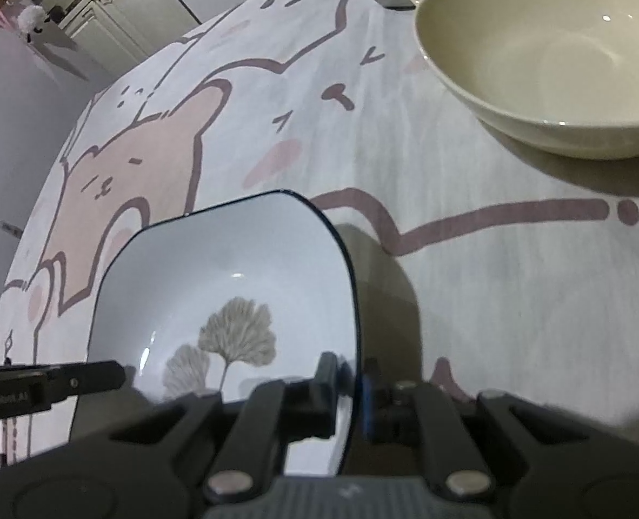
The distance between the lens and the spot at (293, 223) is 0.171 m.
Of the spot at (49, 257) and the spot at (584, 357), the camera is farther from the spot at (49, 257).
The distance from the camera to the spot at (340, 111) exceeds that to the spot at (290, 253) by 0.096 m.
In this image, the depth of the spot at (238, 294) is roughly 0.199 m.
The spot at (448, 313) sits 0.176 m from the camera.
